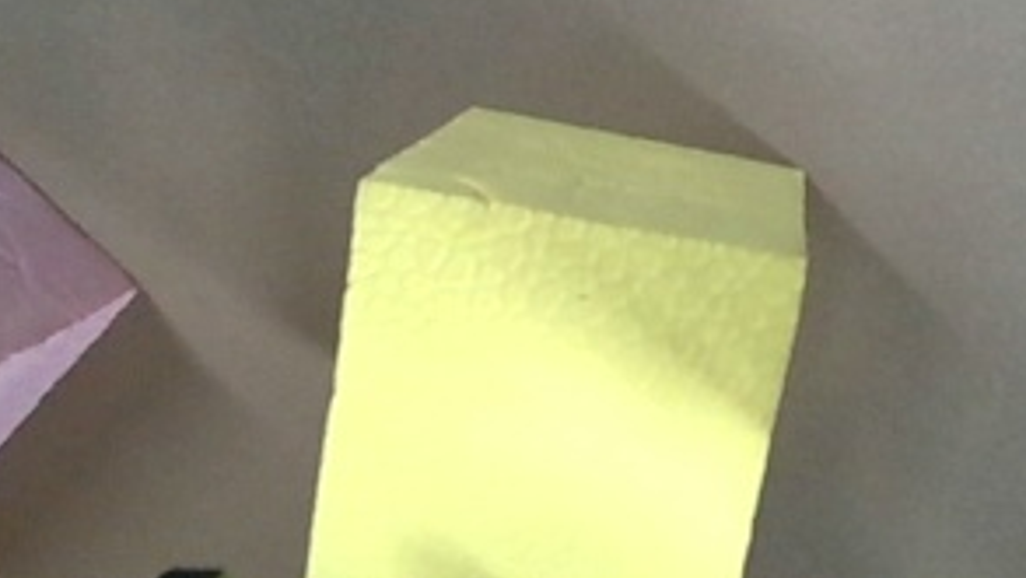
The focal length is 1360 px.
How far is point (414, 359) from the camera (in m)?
0.180
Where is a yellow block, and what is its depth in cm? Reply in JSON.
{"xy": [562, 390], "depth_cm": 18.0}
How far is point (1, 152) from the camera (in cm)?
24.5
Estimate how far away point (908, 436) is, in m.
0.246
